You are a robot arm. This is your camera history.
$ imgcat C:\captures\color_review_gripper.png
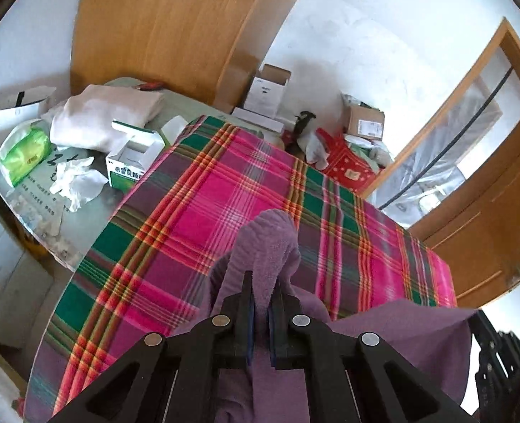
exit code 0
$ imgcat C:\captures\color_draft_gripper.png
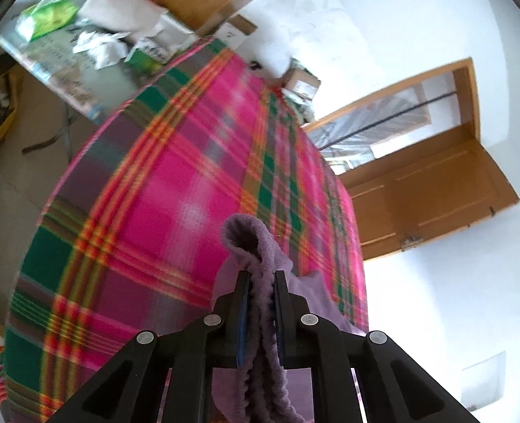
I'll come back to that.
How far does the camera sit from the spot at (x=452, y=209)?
117.2 centimeters.
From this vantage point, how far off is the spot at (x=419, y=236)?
127.5 centimeters.
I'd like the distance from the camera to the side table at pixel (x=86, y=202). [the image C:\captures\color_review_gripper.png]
30.6 centimeters.
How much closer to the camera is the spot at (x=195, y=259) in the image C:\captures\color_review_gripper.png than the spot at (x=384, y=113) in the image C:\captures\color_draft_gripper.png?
137.4 centimeters.
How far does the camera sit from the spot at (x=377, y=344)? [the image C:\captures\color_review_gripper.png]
5.8 centimeters.
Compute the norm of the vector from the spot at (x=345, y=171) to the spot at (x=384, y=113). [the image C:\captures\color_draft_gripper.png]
79.2 centimeters.
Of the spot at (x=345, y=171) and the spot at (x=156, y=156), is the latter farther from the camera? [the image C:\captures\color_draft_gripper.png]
No.
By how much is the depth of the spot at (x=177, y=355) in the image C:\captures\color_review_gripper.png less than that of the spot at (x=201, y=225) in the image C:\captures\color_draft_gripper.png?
15.4 centimeters.
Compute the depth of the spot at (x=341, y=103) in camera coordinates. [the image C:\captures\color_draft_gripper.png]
133.8 centimeters.
